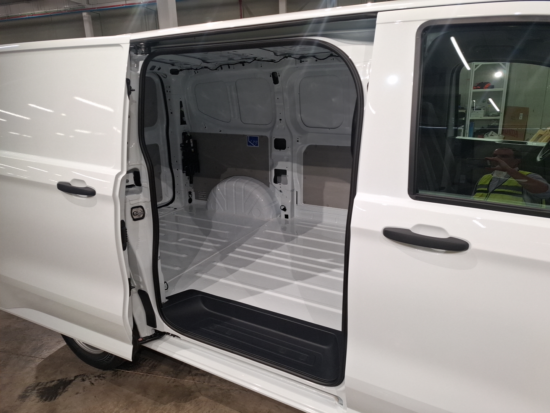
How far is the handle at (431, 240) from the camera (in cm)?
114.6
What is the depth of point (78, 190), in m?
1.671
